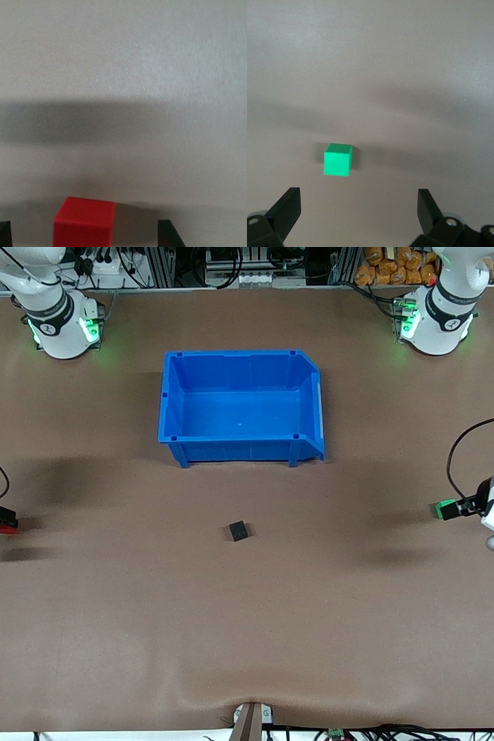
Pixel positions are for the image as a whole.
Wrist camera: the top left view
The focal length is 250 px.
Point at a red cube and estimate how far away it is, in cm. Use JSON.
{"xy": [84, 245], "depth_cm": 14.2}
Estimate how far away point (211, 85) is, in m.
0.152
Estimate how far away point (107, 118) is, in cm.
16.3
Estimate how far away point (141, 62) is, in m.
0.155
